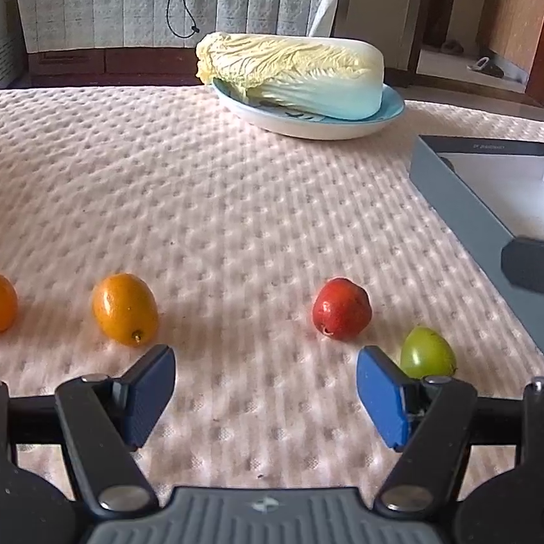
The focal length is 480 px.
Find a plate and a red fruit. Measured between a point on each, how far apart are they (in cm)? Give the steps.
Plate: at (280, 120), depth: about 42.2 cm
Red fruit: at (340, 312), depth: about 24.0 cm
Difference across the image: about 14.7 cm
Depth difference = 42.2 - 24.0 = 18.2 cm
Total distance = sqrt(difference across the image^2 + depth difference^2) = sqrt(14.7^2 + 18.2^2) = 23.4 cm
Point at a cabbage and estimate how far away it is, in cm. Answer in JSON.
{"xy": [330, 77], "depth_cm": 44.9}
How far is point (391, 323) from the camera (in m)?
0.268
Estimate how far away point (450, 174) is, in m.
0.341
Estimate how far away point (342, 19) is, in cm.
200.4
